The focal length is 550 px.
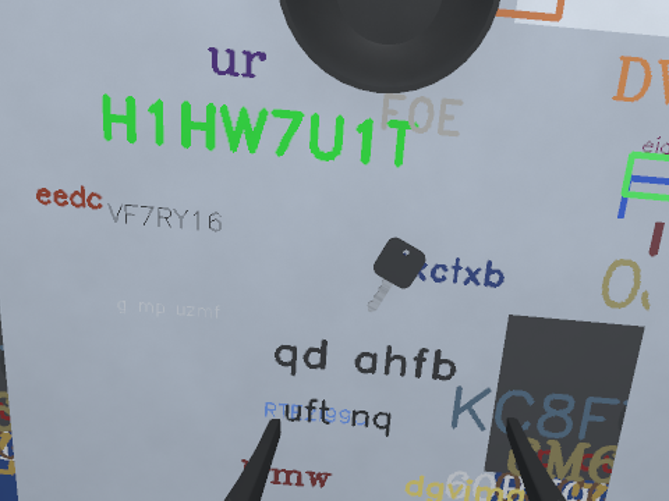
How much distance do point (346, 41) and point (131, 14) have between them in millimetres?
117

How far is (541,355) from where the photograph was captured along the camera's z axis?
0.337 meters

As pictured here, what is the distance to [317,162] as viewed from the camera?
1.046 ft

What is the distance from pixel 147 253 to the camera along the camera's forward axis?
34.3 centimetres

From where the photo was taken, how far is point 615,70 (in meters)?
0.290

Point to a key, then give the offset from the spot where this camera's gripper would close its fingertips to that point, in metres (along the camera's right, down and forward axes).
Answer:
(396, 267), offset (0.019, -0.043, 0.160)

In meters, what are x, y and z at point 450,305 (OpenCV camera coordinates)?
(0.071, 0.034, 0.334)

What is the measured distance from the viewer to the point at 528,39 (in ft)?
0.954

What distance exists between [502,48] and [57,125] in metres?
0.252

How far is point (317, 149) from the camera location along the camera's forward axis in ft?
1.040

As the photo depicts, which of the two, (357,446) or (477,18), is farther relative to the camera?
(357,446)

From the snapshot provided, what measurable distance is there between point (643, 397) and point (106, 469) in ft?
1.167

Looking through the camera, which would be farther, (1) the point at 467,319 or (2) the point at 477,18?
(1) the point at 467,319

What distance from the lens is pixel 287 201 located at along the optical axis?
0.326 metres

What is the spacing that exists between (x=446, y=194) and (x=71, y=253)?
22.7 cm

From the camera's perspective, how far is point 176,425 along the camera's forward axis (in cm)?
37.2

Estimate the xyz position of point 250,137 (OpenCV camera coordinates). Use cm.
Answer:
(-4.7, -6.4, 31.9)
